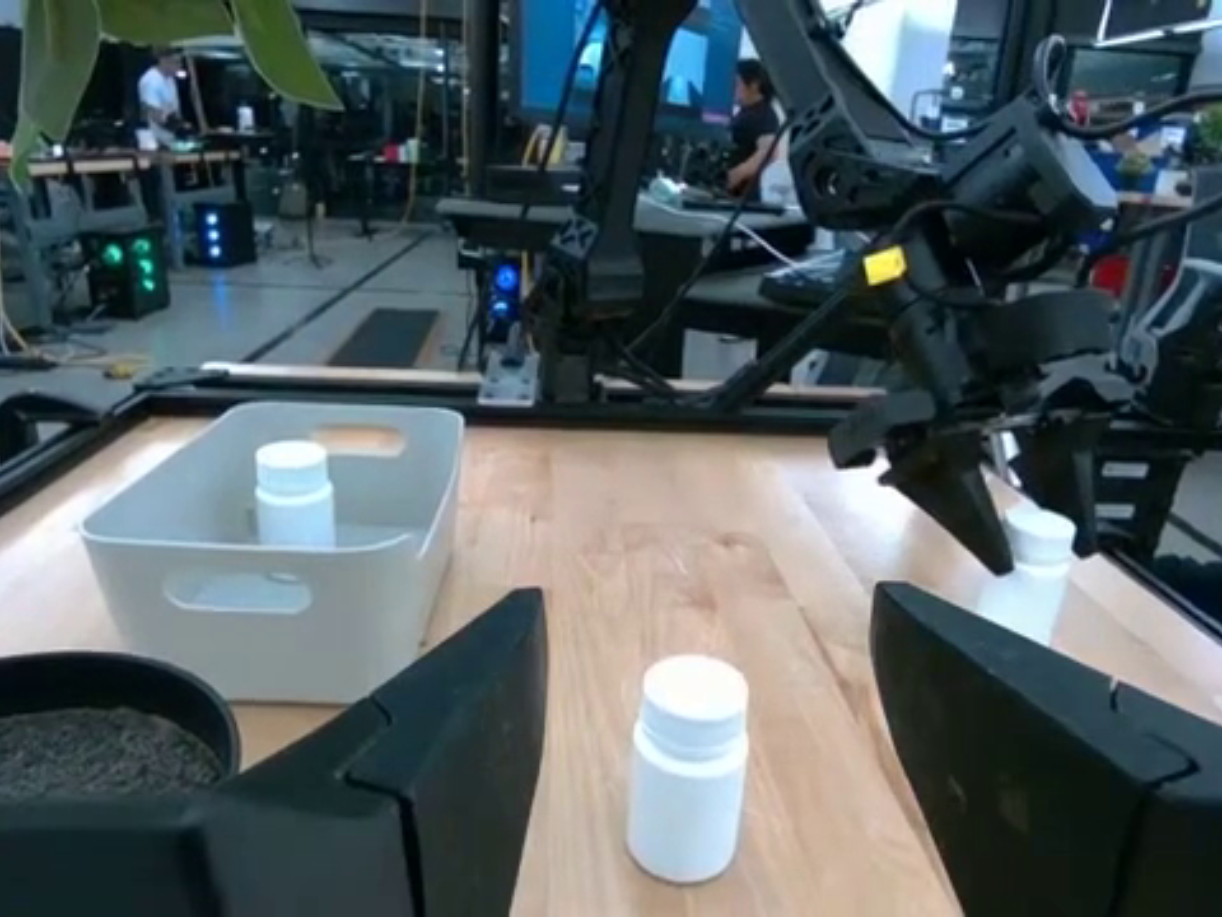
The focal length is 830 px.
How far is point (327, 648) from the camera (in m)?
0.36
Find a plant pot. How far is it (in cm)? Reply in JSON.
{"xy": [57, 683], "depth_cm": 24.8}
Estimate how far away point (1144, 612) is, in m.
0.50
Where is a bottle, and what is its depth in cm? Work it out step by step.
Pixel: (691, 747)
Opposite edges: (631, 764), (745, 774)
Span in the image = √((745 - 631)² + (774 - 764)²) = 114 px
Actual span ≈ 4.0 cm
Distance from the camera = focal length × actual span / span in the image = 830 × 4.0 / 114 = 29.1 cm
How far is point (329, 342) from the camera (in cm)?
355.9
